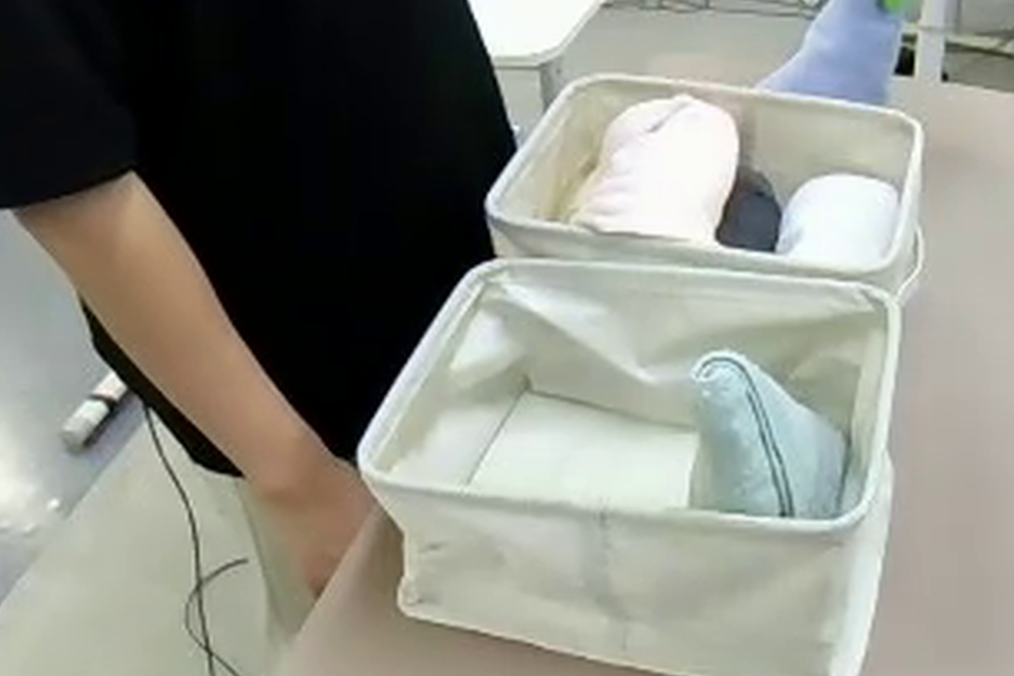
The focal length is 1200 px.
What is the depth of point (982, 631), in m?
0.688
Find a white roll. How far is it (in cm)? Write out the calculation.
Location: (840, 220)
Edge pixels: (784, 213), (896, 229)
Apparent size = √((896 - 784)² + (229 - 213)²) = 113 px
Actual size ≈ 8.5 cm
Distance from the camera = focal length × actual size / apparent size = 1200 × 8.5 / 113 = 90.3 cm
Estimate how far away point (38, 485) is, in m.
2.155
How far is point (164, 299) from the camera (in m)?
0.708
